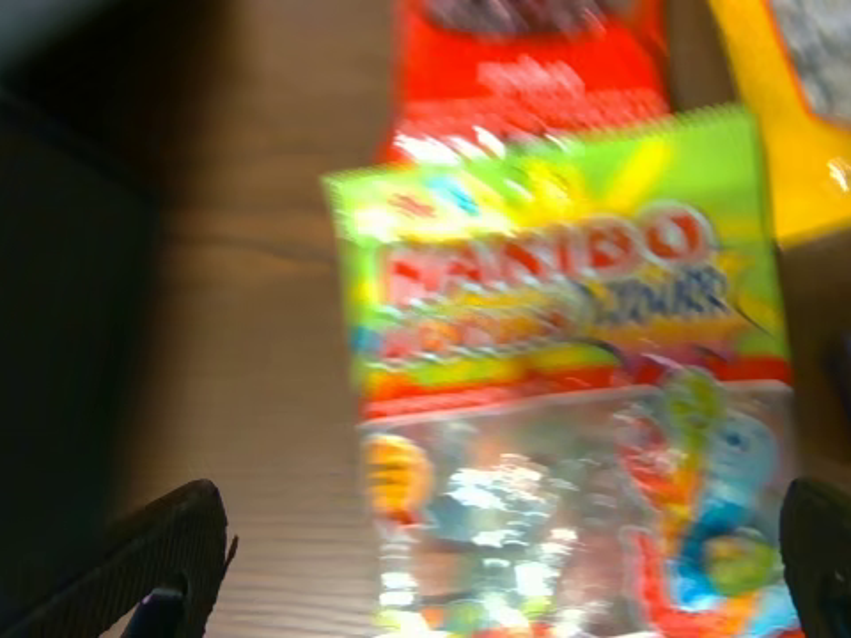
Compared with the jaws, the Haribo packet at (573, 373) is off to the right.
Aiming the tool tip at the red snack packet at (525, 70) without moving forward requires 0.010m right and 0.066m up.
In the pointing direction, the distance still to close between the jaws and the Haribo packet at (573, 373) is 0.075m.
